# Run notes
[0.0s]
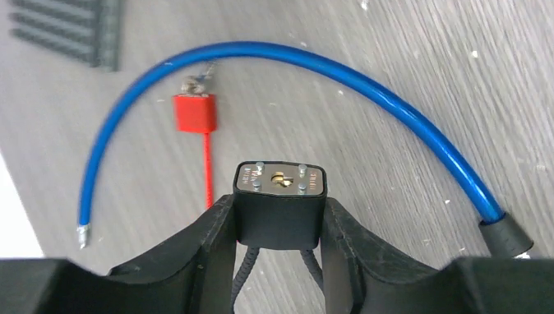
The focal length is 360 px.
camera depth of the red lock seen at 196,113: 0.297 metres
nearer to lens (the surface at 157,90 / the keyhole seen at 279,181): the keyhole seen at 279,181
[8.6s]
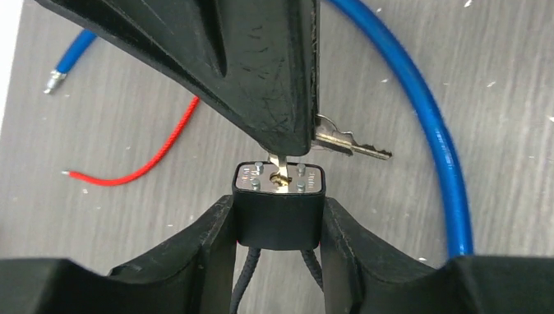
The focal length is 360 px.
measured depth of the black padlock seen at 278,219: 0.127 metres
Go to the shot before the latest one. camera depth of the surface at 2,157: 0.497 metres
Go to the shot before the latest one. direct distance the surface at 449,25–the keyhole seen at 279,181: 0.163 metres
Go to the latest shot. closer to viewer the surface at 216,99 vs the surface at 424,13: the surface at 216,99
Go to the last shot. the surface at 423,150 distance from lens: 0.197 metres
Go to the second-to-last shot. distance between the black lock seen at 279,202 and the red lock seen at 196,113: 0.194 metres
